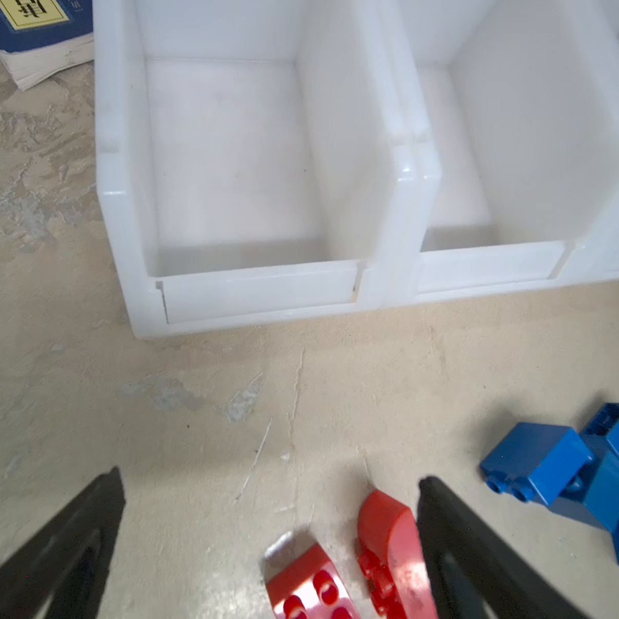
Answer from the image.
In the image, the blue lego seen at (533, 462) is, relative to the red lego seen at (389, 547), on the right.
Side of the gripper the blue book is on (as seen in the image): left
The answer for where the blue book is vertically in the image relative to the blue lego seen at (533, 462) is up.
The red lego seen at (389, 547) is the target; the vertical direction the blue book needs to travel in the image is down.
